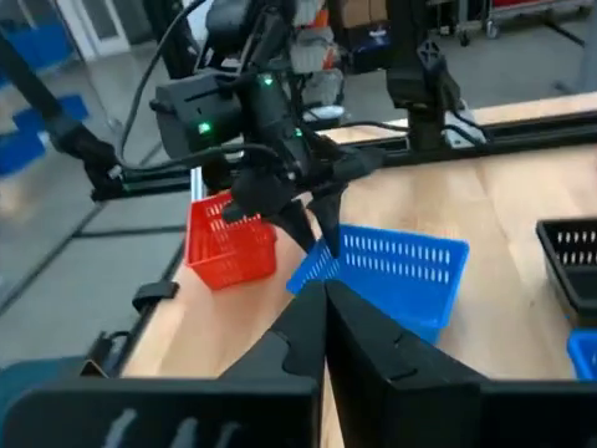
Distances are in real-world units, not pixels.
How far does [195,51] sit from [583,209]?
1.797 feet

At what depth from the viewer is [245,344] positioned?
421 mm

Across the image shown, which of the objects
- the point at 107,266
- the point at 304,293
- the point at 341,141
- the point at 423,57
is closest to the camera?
the point at 304,293

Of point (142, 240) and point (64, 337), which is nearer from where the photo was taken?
point (64, 337)

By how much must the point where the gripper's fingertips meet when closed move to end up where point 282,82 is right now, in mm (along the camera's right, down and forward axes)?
(-22, -151, 268)

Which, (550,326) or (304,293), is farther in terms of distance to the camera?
(550,326)

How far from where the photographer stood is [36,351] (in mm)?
1583

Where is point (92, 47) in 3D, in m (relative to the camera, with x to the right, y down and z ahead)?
(-2.239, -1.911, 4.284)

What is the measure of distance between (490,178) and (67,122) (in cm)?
65.4

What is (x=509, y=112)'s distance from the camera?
0.70m

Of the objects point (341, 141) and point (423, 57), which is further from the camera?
point (341, 141)

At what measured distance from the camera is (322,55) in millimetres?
2513

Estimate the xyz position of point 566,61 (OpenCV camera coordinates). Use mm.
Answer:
(1771, -1074, 2719)

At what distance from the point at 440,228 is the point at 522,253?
0.09 m

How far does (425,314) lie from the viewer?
0.41 m

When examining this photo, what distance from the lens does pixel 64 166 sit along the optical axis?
129.19 inches

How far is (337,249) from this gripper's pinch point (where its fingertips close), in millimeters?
340

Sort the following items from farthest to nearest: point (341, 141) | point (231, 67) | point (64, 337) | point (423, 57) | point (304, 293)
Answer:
1. point (64, 337)
2. point (341, 141)
3. point (423, 57)
4. point (231, 67)
5. point (304, 293)

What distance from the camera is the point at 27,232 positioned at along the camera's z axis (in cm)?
245.3

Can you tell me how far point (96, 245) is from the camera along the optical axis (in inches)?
84.93

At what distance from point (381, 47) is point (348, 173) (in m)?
3.22

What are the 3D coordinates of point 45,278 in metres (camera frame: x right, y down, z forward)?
(-1.295, 0.277, 2.005)

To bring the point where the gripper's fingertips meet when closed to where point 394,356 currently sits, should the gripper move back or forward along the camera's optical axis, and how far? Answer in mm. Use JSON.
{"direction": "back", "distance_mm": 45}

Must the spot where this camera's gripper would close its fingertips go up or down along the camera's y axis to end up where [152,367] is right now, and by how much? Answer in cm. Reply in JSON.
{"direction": "down", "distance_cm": 13.3}

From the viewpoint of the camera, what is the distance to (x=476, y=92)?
2.60m

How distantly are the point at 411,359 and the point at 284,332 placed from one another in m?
0.02

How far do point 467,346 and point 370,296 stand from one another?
10.8cm
